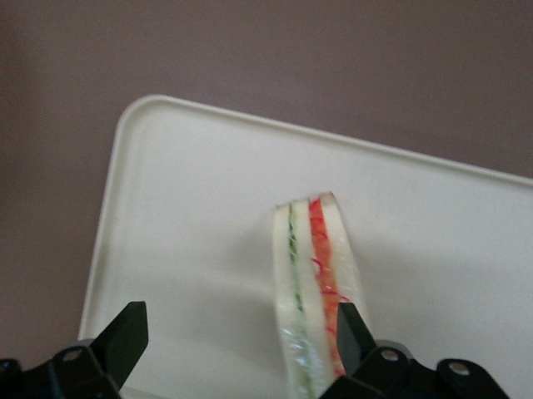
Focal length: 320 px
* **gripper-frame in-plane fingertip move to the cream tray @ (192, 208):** left 1.9 inches / up 1.3 inches
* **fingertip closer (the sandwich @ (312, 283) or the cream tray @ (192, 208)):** the sandwich
